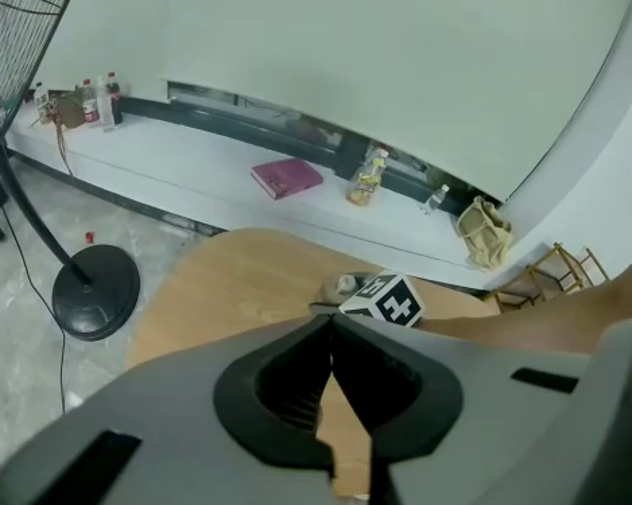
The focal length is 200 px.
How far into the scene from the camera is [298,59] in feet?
1.540

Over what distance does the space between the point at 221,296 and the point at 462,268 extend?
112.7 cm

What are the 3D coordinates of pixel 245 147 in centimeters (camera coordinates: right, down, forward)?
(-31.6, -45.3, 79.7)

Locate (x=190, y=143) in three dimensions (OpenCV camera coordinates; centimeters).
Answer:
(-54.3, -44.3, 71.5)

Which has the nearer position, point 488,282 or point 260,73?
point 260,73

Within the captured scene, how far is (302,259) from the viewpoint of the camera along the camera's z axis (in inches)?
19.31

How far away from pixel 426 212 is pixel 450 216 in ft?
0.778

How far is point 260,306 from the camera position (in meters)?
0.399

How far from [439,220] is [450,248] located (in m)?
0.183

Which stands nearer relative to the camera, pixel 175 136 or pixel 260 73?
pixel 260 73

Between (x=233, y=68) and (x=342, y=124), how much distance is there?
17.15 inches

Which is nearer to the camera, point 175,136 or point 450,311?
point 450,311

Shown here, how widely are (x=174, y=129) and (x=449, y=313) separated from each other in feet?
4.217

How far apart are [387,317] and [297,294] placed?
9.20 inches

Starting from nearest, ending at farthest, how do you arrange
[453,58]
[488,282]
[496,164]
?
[453,58]
[496,164]
[488,282]

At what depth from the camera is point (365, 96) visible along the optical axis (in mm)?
545

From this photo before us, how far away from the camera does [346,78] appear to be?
1.662ft

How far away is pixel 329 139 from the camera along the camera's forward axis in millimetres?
910

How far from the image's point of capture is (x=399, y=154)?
91.6 cm

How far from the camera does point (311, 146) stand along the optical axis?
0.872 meters

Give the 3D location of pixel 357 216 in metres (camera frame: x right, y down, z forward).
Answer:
(0.160, -0.138, 0.761)

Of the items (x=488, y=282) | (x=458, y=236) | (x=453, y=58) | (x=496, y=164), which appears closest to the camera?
(x=453, y=58)

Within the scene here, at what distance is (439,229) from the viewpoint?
0.905 m
